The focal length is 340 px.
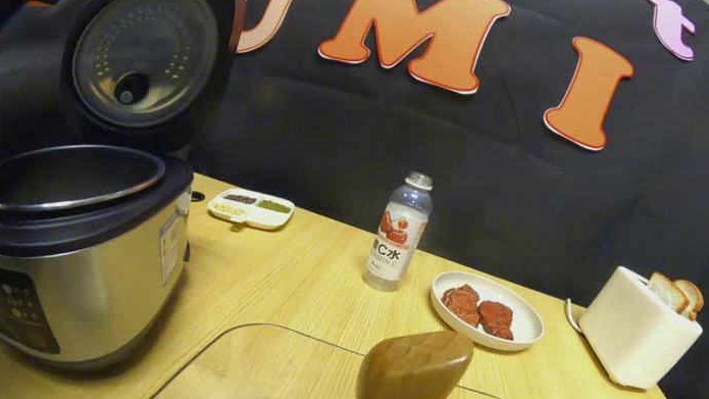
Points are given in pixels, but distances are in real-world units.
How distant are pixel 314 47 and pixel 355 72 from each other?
0.125 m

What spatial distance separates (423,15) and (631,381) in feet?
2.872

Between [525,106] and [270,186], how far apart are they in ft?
2.053

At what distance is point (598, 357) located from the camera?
0.379 metres

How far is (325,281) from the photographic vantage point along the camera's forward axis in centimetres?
46.5

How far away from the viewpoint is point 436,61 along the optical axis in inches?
24.86

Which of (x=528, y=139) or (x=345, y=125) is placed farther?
(x=345, y=125)

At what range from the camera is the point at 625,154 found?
55.3 centimetres

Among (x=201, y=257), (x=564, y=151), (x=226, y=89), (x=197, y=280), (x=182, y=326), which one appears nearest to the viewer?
(x=182, y=326)

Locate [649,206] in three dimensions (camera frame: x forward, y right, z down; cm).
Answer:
(54.8, 69.6, -2.3)

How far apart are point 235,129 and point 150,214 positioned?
633mm

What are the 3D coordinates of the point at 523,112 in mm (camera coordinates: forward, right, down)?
(609, 348, -225)

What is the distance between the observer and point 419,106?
0.666 meters

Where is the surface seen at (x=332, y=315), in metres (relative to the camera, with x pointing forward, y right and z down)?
(0.381, -0.030, 0.161)

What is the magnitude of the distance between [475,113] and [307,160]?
393 millimetres

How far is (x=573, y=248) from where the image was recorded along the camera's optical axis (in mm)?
629

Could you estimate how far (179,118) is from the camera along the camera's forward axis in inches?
11.68

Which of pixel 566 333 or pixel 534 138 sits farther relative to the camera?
pixel 534 138

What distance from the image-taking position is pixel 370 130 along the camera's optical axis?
705 millimetres

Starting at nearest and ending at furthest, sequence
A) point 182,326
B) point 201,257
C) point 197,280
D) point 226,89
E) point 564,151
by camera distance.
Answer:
point 182,326, point 197,280, point 201,257, point 564,151, point 226,89

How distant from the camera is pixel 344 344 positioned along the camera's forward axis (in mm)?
329

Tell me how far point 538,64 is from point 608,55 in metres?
0.200
